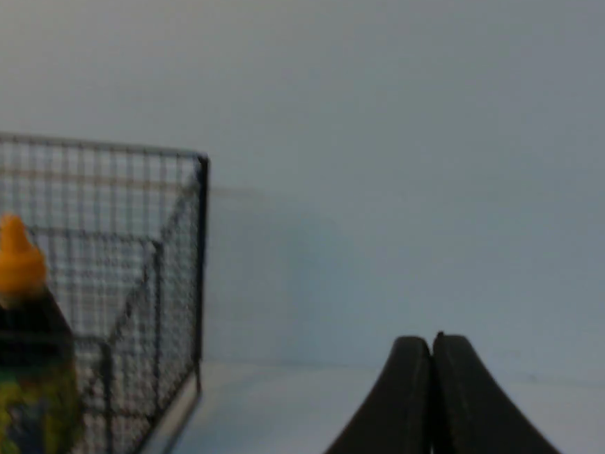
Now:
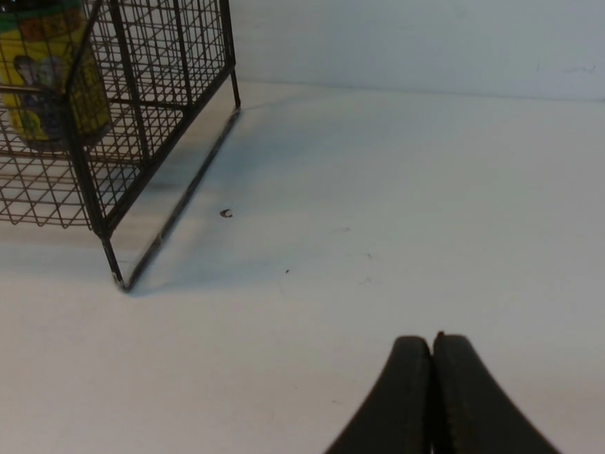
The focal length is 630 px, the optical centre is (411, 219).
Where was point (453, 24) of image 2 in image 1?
[395, 316]
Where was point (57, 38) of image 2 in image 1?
[50, 382]
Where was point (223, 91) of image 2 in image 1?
[186, 374]
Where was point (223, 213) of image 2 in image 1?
out of view
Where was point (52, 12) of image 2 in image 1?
[48, 366]
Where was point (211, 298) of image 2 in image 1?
out of view
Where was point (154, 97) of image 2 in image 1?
[125, 406]
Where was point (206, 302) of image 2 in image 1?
out of view
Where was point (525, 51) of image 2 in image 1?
hidden
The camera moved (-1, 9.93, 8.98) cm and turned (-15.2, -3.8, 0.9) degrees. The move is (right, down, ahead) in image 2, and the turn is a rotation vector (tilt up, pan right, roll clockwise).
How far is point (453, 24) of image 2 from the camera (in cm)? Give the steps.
Same point in image 1: (395, 316)
Lens distortion: small
Corrected for the turn = (395, 316) rotated by (15.2, 3.8, -0.9) degrees = (437, 148)
Disparity in y = 148 - 24 = 124 px
Pixels from centre = 148 - 219 = -71 px
Depth = (focal length * move down - pixels from centre * move ahead) / disparity = (630 * 9.93 - (-71) * 8.98) / 124 = (6255.9 - (-637.58)) / 124 = 6893.48 / 124 = 55.6 cm
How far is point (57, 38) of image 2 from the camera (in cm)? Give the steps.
Same point in image 1: (50, 382)
Lens distortion: small
Corrected for the turn = (50, 382) rotated by (15.2, 3.8, -0.9) degrees = (115, 214)
Disparity in y = 214 - 38 = 176 px
Pixels from centre = 214 - 219 = -5 px
Depth = (focal length * move down - pixels from centre * move ahead) / disparity = (630 * 9.93 - (-5) * 8.98) / 176 = (6255.9 - (-44.9)) / 176 = 6300.8 / 176 = 35.8 cm
